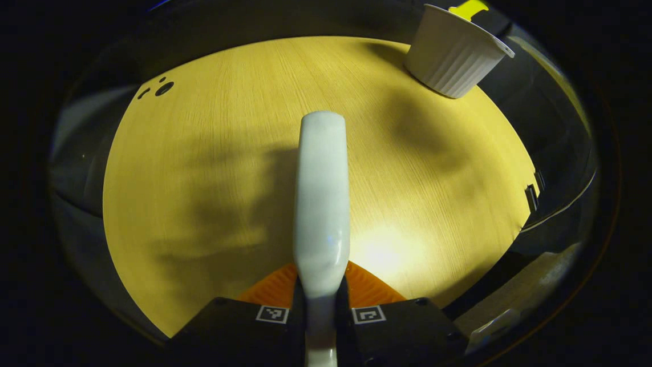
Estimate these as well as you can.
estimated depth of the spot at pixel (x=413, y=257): 20.1 cm
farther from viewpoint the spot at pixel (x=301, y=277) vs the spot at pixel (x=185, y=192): the spot at pixel (x=185, y=192)
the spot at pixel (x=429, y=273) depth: 19.5 cm
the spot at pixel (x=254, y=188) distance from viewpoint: 20.6 cm
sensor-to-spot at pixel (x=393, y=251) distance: 20.1 cm
